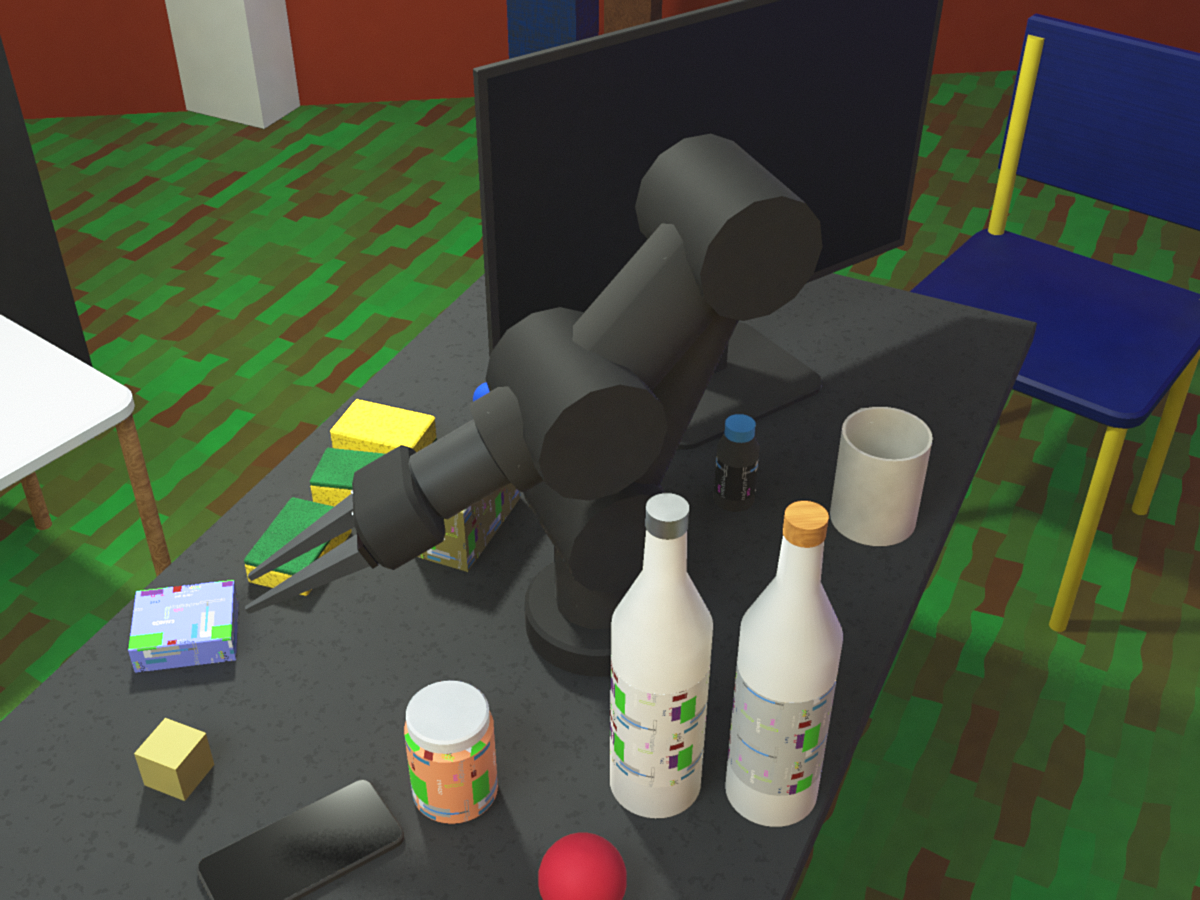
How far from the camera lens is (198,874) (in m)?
1.054

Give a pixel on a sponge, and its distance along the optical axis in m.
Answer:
(382, 428), 1.452 m

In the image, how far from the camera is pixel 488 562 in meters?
1.341

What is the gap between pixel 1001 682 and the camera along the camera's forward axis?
220.9 cm

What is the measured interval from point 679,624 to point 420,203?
8.708 ft

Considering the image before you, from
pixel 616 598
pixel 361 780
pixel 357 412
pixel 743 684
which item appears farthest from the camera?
pixel 357 412

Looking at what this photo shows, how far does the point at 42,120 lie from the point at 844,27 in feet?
10.190

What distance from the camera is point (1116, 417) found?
6.618 feet

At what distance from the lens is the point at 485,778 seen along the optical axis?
3.543 ft

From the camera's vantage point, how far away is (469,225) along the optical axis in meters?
3.386

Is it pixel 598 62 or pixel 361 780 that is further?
pixel 598 62

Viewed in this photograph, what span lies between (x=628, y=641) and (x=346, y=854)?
291 mm

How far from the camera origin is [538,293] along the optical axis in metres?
1.340

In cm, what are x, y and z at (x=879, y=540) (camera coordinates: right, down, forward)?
(27.9, 9.0, 135.7)

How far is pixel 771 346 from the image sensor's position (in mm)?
1623

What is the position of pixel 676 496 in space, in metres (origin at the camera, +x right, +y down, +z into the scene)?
(0.054, 0.033, 0.956)

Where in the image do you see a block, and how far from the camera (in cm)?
(174, 759), 109.9 cm

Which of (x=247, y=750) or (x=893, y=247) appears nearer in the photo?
(x=247, y=750)

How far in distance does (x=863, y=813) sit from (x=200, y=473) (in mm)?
1401
